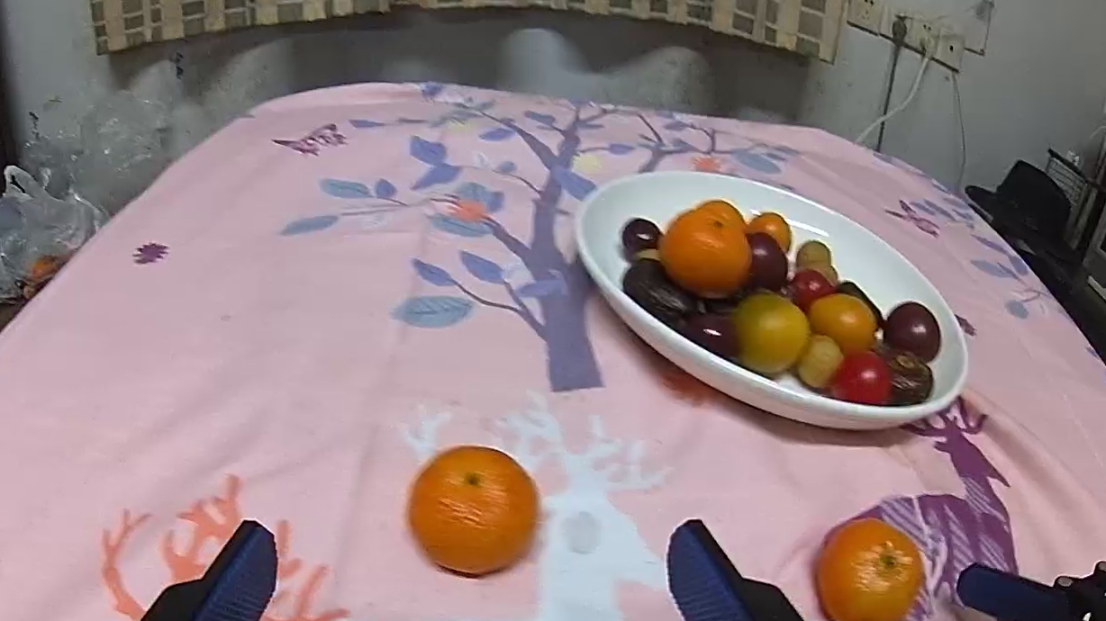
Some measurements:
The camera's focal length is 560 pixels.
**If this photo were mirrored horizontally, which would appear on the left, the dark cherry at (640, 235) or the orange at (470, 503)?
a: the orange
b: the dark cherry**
b: the dark cherry

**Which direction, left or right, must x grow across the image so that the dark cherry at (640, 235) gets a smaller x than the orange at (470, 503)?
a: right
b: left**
b: left

